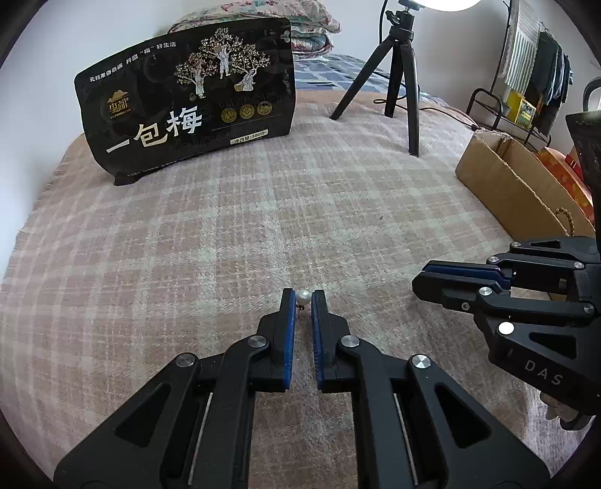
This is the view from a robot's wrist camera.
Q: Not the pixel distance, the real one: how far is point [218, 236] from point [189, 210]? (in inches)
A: 1.7
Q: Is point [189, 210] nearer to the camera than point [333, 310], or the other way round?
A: point [333, 310]
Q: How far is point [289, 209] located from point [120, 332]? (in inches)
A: 6.1
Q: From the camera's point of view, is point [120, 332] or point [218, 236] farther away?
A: point [218, 236]
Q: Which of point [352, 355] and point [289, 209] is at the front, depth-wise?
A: point [352, 355]
